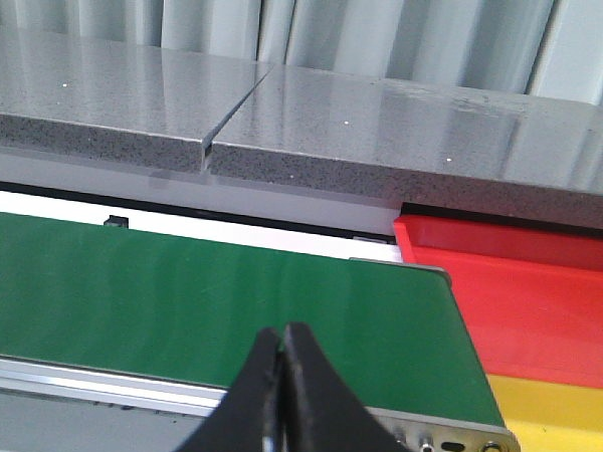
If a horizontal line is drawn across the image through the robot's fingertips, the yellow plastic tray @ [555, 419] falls below it.
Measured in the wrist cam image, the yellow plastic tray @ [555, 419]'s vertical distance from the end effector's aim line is 0.171 metres down.
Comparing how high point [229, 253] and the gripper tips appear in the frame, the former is higher.
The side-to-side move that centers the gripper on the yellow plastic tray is 0.185 metres to the right.
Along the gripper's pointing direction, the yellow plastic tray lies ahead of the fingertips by 0.178 metres.
